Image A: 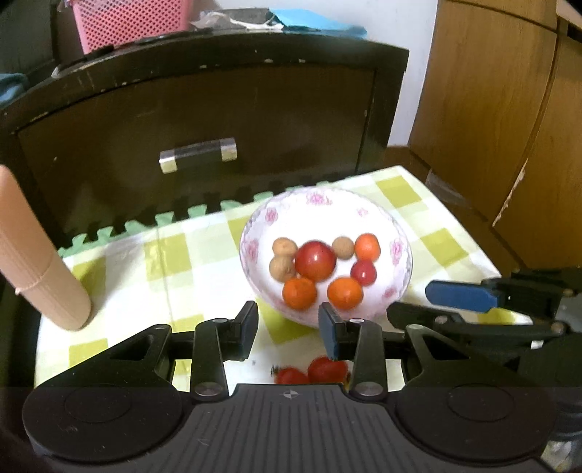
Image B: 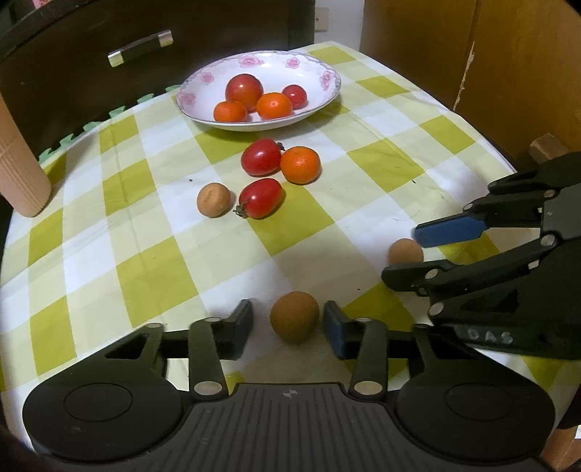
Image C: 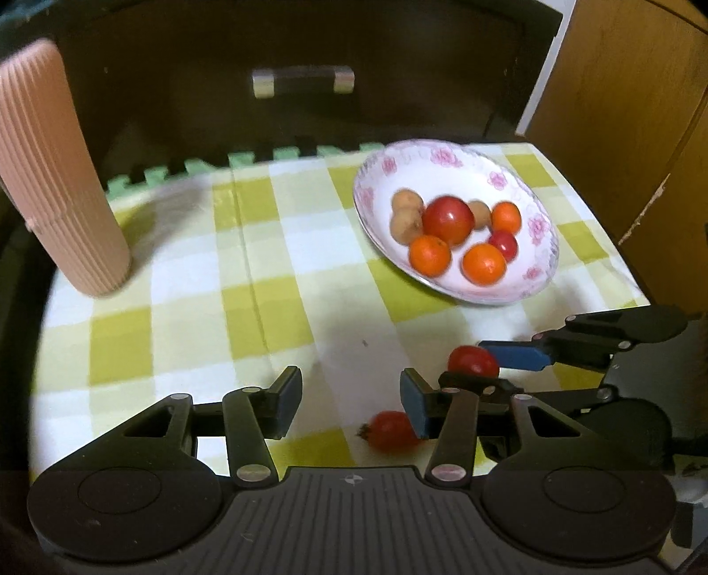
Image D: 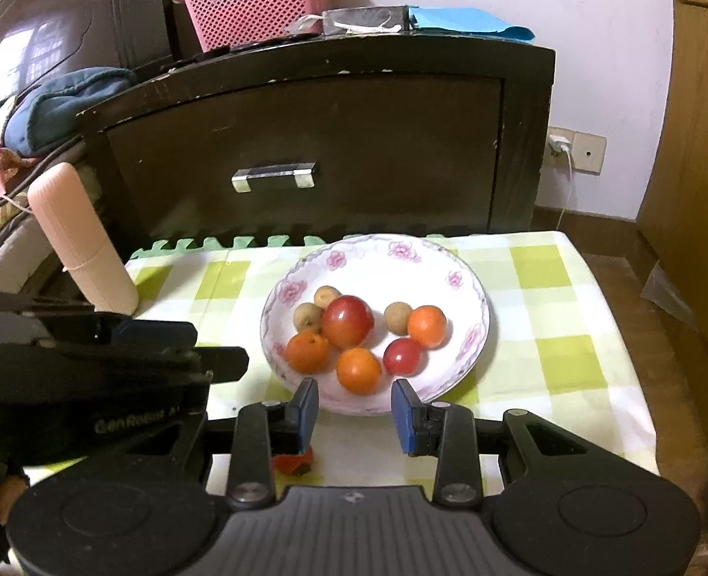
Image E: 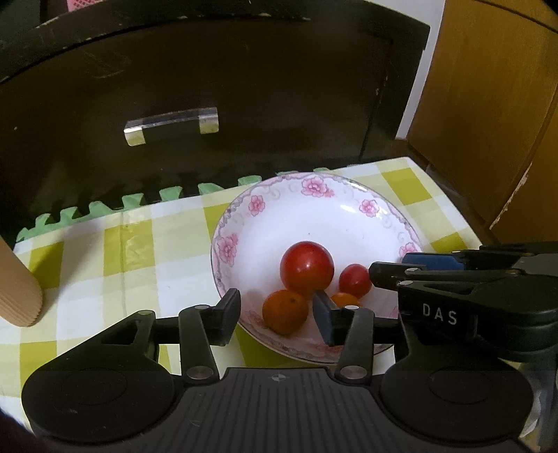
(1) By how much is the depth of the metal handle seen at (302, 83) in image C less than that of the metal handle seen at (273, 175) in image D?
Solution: 4.0 inches.
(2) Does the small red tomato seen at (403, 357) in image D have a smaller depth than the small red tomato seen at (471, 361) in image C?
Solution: Nope.
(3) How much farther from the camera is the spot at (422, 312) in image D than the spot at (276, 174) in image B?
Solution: 1.4 inches.
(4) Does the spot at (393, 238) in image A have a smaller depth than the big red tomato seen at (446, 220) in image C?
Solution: Nope.
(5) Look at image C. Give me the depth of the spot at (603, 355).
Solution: 5.5 inches.
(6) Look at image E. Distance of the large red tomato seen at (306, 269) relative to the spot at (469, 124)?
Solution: 28.6 inches.
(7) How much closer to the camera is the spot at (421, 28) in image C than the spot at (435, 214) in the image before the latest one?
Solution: 5.6 inches.
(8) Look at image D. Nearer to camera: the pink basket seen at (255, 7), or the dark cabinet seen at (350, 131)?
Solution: The dark cabinet.
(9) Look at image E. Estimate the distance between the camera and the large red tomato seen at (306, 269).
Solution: 7.3 inches.
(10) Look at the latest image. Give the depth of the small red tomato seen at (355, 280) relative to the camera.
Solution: 7.9 inches.
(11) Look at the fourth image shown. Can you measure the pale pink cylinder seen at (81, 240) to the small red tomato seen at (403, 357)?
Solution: 12.5 inches.
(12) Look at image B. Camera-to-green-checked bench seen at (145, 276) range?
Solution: 7.1 inches.
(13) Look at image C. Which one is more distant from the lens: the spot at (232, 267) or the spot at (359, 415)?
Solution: The spot at (232, 267).
